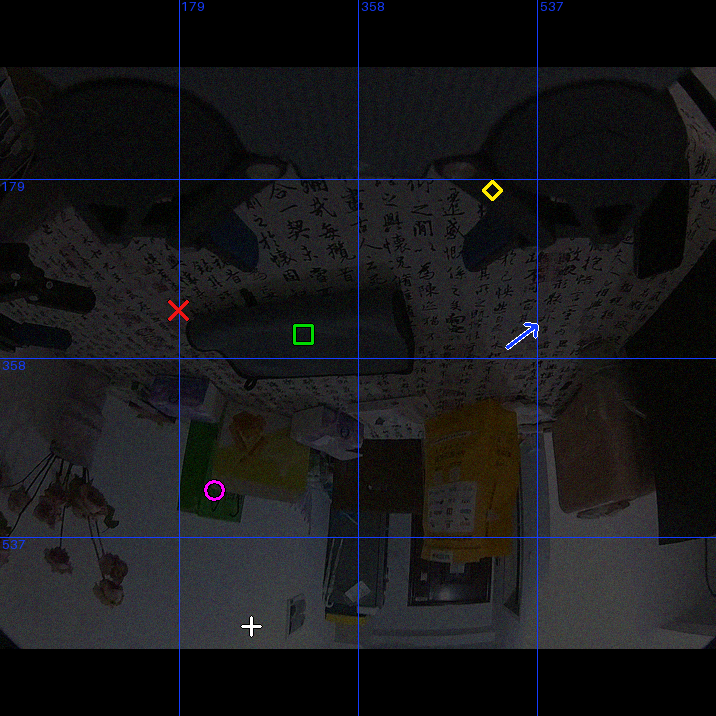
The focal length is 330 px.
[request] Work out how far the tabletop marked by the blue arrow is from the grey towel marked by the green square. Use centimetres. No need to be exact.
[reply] 31cm
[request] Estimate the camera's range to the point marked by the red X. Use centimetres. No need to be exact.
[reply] 42cm
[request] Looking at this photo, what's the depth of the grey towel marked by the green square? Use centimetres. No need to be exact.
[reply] 43cm
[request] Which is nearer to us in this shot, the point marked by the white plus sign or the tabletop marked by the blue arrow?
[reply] the tabletop marked by the blue arrow
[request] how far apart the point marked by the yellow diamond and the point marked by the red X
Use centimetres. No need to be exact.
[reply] 45cm
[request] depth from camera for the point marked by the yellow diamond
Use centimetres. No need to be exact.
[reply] 6cm
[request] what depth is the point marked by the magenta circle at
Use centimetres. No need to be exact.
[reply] 68cm
